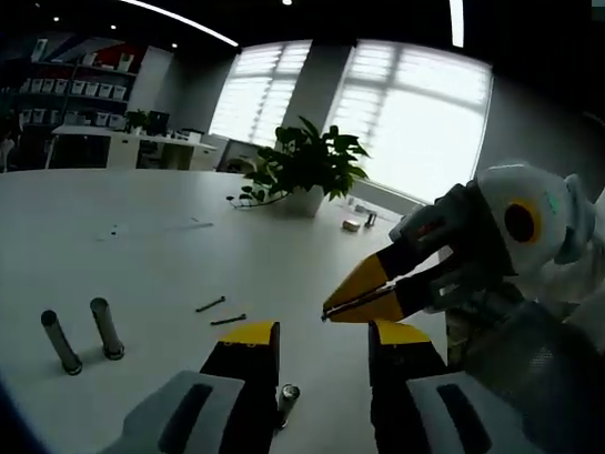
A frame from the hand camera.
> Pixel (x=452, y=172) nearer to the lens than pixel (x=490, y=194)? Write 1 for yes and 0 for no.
0
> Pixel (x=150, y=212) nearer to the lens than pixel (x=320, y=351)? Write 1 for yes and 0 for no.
0
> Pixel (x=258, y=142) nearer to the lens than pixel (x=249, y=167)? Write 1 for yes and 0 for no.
0
